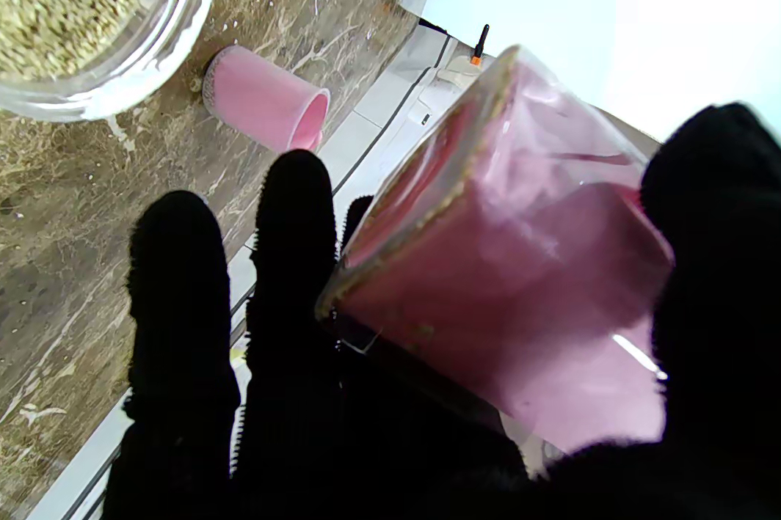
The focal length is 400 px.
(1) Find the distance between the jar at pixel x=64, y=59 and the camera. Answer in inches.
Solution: 7.3 inches
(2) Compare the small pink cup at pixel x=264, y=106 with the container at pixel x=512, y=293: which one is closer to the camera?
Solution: the container
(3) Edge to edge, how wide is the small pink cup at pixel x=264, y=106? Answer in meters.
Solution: 0.056 meters
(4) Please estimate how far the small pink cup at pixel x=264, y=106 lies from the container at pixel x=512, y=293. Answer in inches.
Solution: 10.5 inches
